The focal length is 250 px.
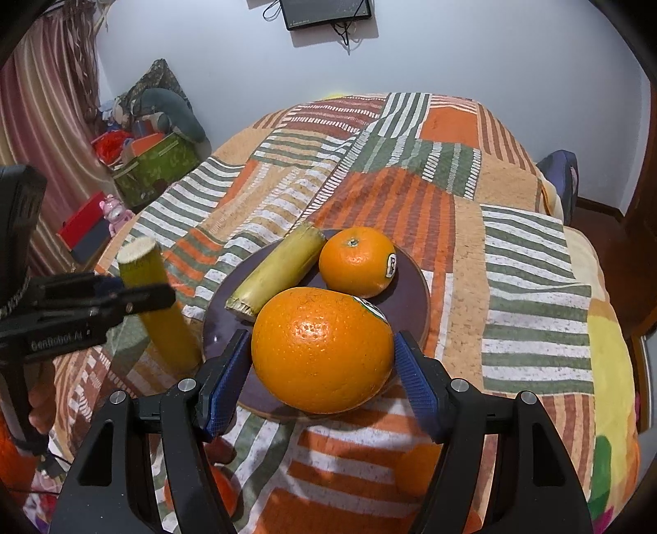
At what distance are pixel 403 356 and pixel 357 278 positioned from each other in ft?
0.322

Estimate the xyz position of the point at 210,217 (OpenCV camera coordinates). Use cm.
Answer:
(-15.7, -7.8, 33.2)

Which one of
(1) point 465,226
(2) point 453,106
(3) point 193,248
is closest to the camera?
(1) point 465,226

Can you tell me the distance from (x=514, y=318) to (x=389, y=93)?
59.2 cm

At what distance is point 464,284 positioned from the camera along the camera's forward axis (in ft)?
0.619

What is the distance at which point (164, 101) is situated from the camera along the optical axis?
1.034 meters

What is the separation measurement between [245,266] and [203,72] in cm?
150.7

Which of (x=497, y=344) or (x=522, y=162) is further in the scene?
(x=522, y=162)

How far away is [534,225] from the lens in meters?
0.220

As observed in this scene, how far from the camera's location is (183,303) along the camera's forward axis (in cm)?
26.1

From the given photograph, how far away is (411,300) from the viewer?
0.187m

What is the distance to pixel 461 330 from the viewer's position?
0.583ft

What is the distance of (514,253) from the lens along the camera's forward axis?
0.206 meters

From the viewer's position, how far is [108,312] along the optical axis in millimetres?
101

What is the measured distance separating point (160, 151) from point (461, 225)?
5.139 ft

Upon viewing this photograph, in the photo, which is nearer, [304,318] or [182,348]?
[304,318]

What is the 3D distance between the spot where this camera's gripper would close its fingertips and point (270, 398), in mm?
69

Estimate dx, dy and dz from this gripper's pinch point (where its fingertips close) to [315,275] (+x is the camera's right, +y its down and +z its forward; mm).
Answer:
(-7, -34, 108)

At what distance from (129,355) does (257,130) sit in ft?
1.609

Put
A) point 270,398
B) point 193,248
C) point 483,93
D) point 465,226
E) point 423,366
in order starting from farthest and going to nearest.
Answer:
point 483,93
point 193,248
point 465,226
point 270,398
point 423,366

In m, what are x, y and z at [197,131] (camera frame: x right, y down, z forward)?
(-0.760, -0.867, 1.255)

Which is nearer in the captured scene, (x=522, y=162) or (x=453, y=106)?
(x=522, y=162)

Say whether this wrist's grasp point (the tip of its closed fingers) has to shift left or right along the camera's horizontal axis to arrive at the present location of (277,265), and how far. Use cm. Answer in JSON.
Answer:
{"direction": "left", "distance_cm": 3.9}

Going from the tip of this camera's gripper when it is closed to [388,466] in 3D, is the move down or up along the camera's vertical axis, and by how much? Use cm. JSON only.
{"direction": "down", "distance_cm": 8.2}

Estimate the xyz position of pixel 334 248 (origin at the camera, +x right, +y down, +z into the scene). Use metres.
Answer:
(0.010, -0.019, 0.201)

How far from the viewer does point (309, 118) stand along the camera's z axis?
0.462 m

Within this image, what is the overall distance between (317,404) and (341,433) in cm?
6.9
